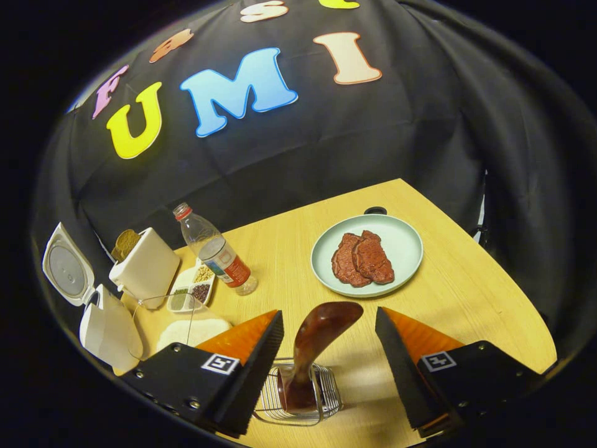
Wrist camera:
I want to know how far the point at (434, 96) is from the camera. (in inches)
About 16.3 in.

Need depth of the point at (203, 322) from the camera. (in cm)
About 23.1 cm.

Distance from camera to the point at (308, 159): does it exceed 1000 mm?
No.

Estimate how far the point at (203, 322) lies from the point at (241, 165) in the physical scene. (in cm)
About 52.2 cm.

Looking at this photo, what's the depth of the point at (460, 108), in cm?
About 39.6 cm.

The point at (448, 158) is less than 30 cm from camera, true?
No.

